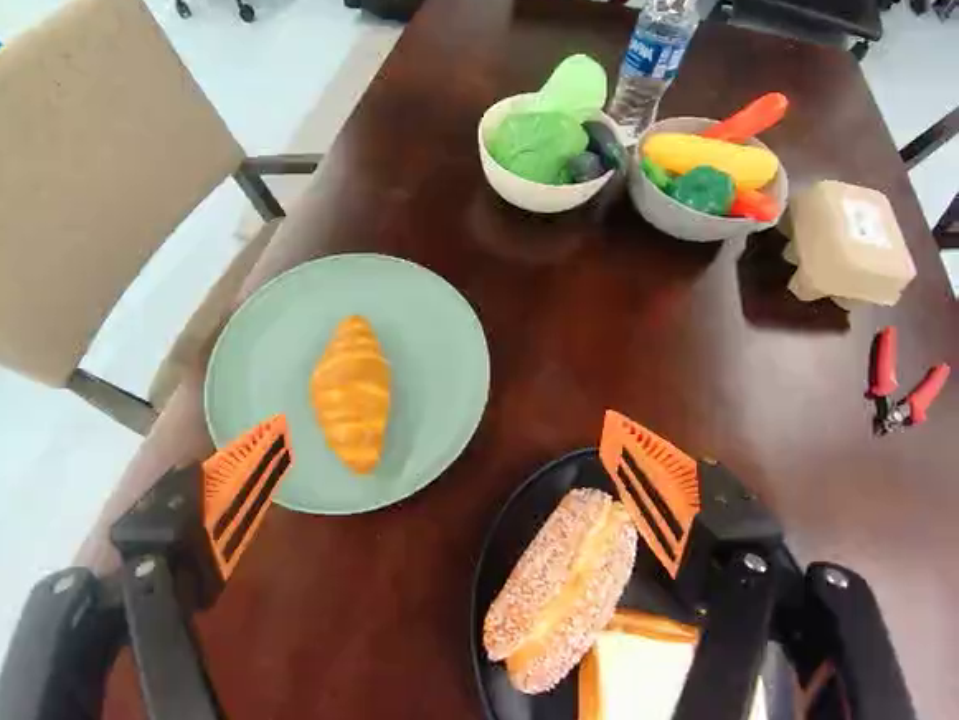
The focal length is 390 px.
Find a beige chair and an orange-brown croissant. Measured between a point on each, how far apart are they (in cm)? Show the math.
Beige chair: at (50, 182), depth ~ 49.3 cm
Orange-brown croissant: at (349, 397), depth ~ 32.4 cm
Gap across the image ~ 50.0 cm
Depth gap = 49.3 - 32.4 = 16.9 cm
Distance = sqrt(gap across the image**2 + depth gap**2) = sqrt(50.0**2 + 16.9**2) = 52.8 cm
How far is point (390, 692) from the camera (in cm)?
27.1
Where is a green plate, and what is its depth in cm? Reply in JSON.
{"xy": [441, 329], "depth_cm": 39.7}
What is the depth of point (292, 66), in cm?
200.6
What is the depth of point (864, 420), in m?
0.373
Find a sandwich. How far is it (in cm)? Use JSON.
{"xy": [641, 679], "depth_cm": 24.2}
